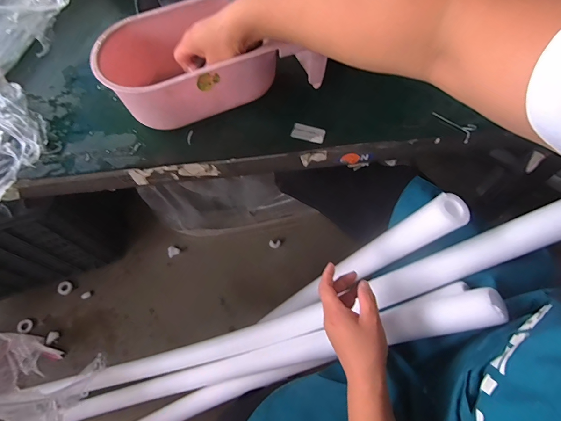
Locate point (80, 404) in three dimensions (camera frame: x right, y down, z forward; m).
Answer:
(-0.497, 0.483, 0.802)

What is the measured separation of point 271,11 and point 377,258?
37.6 centimetres

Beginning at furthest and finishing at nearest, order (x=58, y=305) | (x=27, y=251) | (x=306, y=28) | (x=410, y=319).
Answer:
(x=58, y=305), (x=27, y=251), (x=410, y=319), (x=306, y=28)

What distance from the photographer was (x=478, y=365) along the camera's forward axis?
36.4 cm

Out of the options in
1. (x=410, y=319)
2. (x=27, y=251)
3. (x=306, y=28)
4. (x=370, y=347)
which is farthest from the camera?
(x=27, y=251)

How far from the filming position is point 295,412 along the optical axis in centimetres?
39.7

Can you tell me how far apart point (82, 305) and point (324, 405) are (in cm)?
92.9

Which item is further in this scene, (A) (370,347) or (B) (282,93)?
(B) (282,93)

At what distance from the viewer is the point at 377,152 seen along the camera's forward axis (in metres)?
0.48

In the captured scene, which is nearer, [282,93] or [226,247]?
[282,93]

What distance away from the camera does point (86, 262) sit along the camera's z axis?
41.24 inches

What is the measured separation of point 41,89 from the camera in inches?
19.60

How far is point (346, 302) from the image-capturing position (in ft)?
1.47

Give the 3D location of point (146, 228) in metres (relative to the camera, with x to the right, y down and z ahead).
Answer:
(-0.462, 0.062, 1.112)

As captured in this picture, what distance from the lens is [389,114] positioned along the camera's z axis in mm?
472

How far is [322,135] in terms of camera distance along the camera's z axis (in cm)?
45.0

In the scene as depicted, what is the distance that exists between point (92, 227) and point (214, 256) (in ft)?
1.29

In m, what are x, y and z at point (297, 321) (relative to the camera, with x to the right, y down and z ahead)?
(0.032, 0.207, 0.603)

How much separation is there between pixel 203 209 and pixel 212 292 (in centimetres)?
27.1

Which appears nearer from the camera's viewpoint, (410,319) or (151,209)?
(410,319)

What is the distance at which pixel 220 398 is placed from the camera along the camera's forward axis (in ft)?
2.32

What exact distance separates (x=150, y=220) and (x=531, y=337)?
1.08m

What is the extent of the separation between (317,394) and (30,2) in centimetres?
75.3
